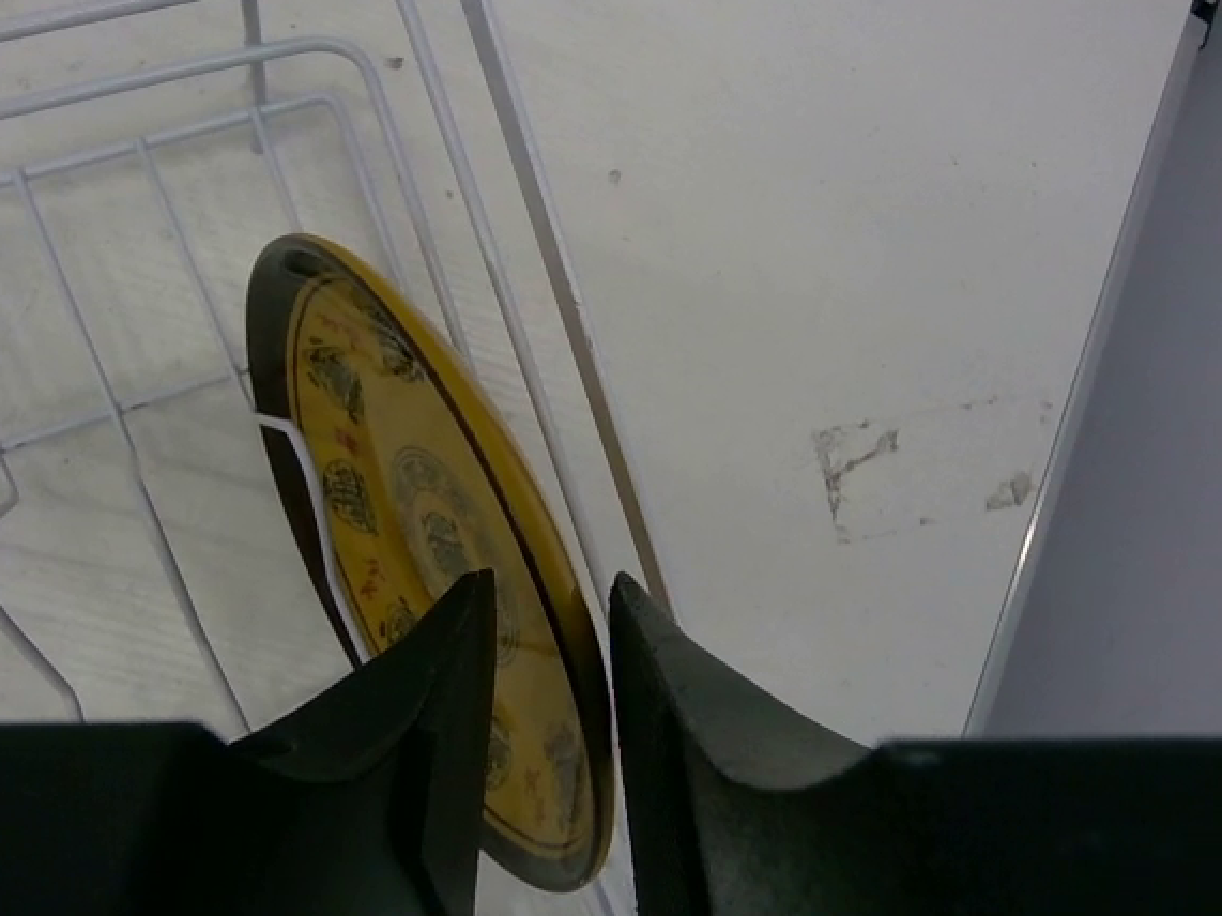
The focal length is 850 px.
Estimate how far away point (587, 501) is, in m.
0.28
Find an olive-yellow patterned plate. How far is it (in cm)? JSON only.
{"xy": [377, 461], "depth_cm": 21.2}
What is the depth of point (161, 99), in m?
0.23
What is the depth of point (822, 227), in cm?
29.6
